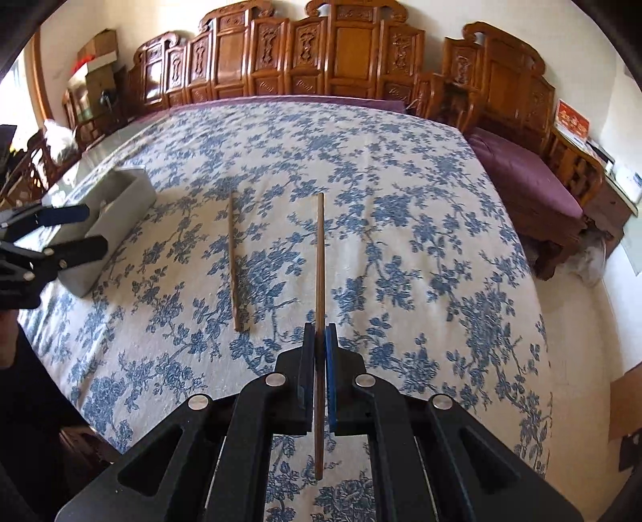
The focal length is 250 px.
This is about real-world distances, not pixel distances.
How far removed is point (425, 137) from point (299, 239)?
41.3 centimetres

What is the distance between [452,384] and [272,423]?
0.163 m

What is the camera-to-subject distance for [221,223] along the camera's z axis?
275mm

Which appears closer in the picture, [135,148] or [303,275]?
[303,275]

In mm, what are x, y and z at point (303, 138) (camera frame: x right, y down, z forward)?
(-31, -249, 418)

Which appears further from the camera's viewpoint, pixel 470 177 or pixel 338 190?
pixel 470 177

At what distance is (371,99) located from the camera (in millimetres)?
1019

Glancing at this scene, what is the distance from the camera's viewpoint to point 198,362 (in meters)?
0.177

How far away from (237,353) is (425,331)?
15.8 centimetres

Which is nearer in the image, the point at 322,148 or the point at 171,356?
the point at 171,356

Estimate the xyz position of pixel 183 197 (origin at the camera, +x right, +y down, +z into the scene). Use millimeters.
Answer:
(-198, -107, 310)

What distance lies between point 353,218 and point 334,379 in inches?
8.72

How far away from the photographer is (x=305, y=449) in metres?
0.140

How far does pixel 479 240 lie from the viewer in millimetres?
263

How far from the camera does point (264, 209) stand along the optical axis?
288 millimetres

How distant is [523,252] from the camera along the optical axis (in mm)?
253

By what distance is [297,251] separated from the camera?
0.248 m

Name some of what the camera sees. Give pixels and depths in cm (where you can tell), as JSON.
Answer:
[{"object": "chopstick", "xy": [320, 261]}, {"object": "blue-flowered cloth", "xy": [401, 241], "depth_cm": 25.7}]
